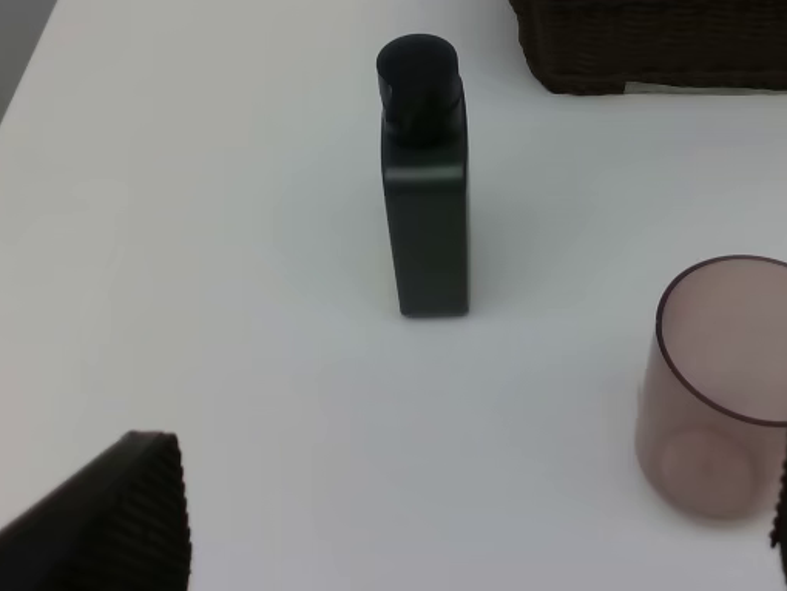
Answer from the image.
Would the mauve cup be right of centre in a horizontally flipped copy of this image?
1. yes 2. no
2. no
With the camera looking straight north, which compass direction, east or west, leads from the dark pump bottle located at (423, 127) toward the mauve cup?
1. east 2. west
1. east
